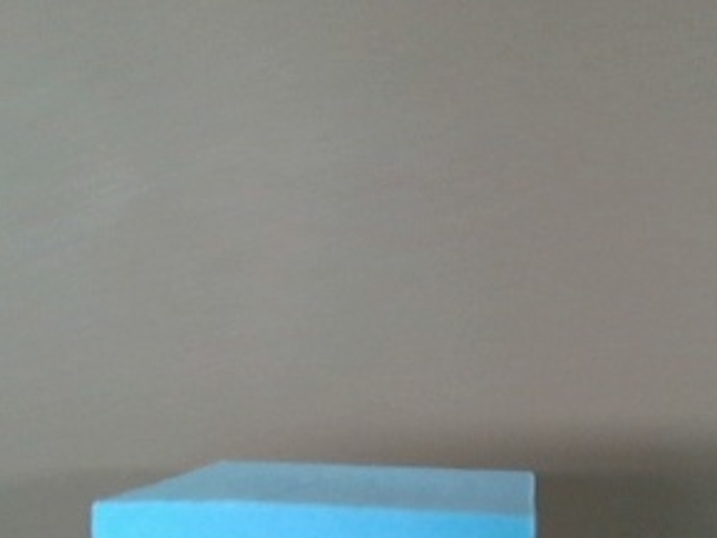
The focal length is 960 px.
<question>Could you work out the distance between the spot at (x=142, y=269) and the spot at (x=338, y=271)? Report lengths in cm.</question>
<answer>Around 5.0cm</answer>
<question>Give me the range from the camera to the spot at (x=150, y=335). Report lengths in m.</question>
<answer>Around 0.247m</answer>
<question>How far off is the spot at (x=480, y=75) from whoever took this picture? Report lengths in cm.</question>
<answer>Around 24.5cm</answer>
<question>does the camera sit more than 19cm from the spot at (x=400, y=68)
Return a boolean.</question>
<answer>True</answer>
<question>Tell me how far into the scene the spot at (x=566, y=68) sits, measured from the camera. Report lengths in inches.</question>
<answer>Around 9.6in</answer>
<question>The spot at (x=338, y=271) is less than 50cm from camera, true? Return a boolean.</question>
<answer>True</answer>
